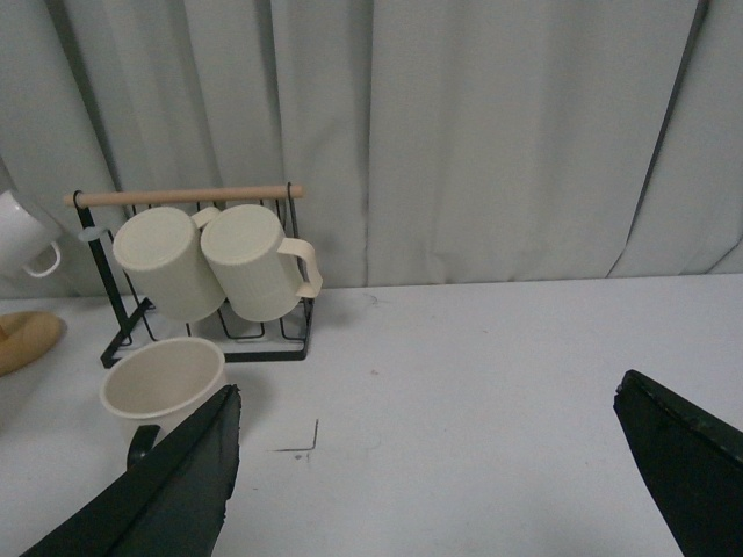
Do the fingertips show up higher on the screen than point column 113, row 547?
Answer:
Yes.
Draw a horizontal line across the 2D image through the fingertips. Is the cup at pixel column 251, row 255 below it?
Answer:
No.
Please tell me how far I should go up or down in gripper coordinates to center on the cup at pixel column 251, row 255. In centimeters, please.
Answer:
Move the gripper 11.3 centimeters down.
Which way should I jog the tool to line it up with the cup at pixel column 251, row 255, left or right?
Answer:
Should be left.
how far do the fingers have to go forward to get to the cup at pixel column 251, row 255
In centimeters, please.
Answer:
Around 28.9 centimeters forward.
